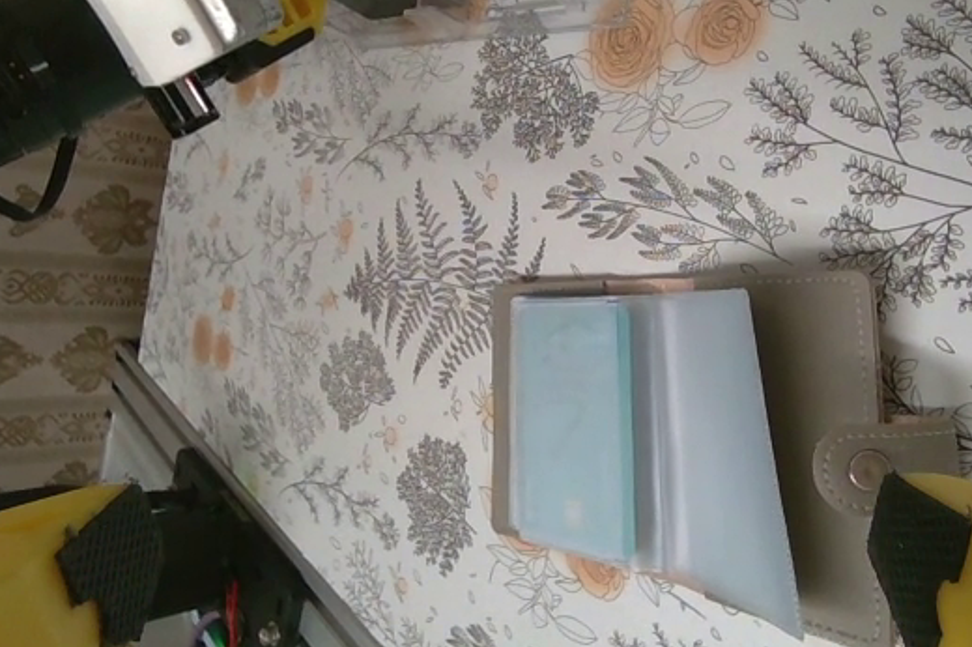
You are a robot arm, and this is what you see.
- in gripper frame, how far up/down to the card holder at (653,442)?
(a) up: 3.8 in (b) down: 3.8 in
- (b)
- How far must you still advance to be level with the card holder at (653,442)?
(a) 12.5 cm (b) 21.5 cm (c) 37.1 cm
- (a)
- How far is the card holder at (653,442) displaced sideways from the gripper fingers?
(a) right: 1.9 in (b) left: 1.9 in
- (a)
